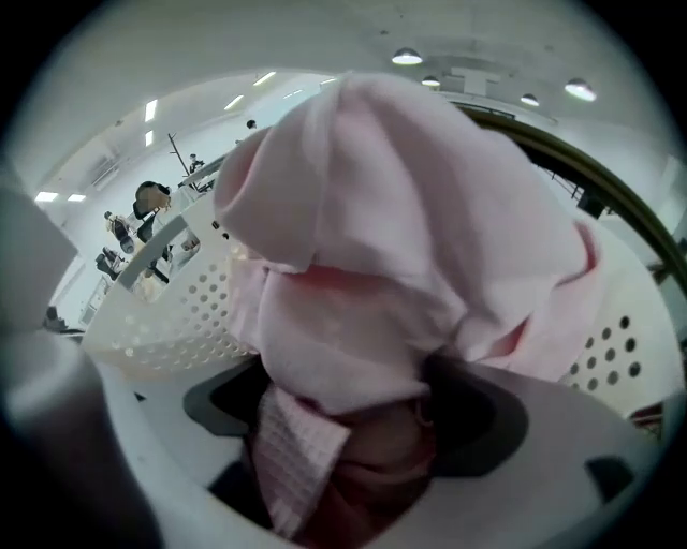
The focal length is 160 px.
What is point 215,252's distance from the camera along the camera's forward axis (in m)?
0.14

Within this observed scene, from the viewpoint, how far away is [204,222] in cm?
12.2

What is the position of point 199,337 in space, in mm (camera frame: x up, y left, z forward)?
(-63, 154, 132)

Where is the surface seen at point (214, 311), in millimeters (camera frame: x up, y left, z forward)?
(-36, 139, 145)

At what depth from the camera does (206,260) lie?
0.13 m

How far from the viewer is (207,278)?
13.5cm

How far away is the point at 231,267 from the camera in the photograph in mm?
154

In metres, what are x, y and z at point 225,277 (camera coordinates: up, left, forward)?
(0.001, 0.127, 0.152)

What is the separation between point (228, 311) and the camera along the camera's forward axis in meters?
0.16

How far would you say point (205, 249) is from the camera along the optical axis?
0.13 metres

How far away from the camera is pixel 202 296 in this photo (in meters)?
0.13

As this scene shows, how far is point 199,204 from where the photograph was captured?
113 mm
